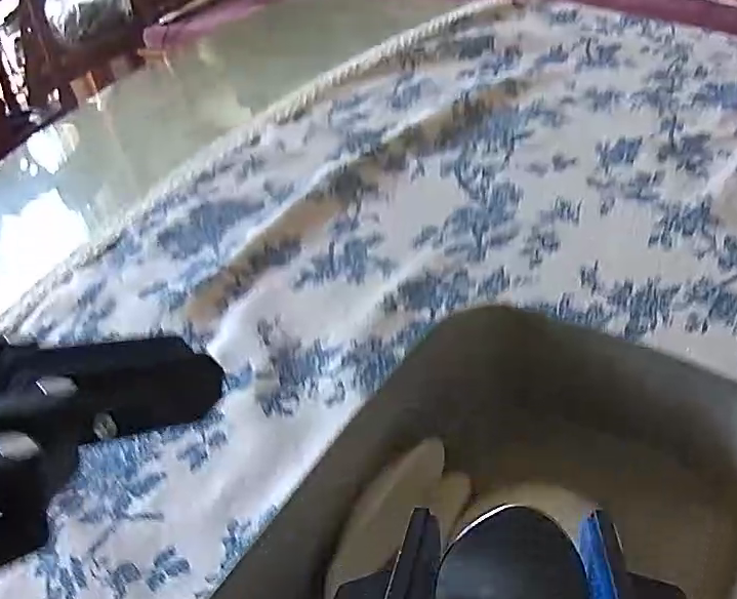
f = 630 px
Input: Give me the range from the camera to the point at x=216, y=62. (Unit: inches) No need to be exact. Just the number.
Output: 28
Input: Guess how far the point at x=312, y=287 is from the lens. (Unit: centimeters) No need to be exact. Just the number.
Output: 33
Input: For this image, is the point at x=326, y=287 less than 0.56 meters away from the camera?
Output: Yep.
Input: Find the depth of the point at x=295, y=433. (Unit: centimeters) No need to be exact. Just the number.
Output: 26
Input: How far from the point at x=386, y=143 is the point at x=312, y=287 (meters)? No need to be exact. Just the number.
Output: 0.14
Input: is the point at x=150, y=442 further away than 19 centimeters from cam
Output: Yep.
